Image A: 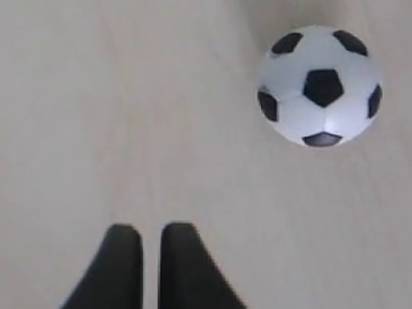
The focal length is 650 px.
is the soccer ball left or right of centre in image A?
right
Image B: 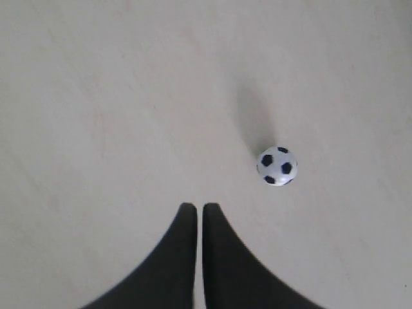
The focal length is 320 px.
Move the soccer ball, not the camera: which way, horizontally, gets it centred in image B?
left
